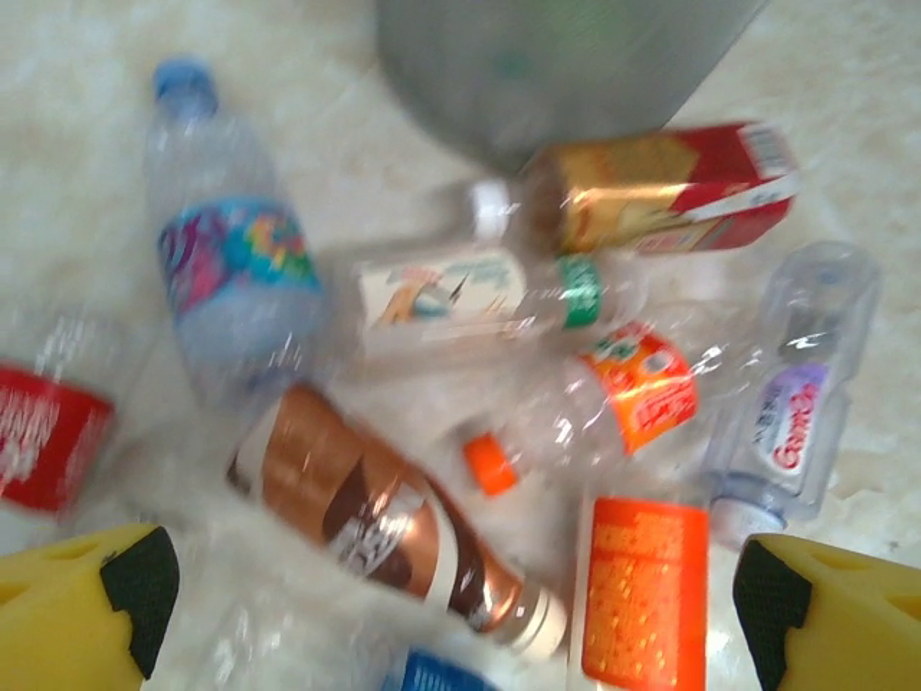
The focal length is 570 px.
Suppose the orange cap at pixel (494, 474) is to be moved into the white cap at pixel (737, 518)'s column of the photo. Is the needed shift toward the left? No.
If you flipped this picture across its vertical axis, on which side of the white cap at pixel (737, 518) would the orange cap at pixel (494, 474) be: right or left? Right.
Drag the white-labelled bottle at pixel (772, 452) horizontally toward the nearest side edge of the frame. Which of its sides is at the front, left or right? Right.
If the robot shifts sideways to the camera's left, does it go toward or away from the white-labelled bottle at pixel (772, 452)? Away from.
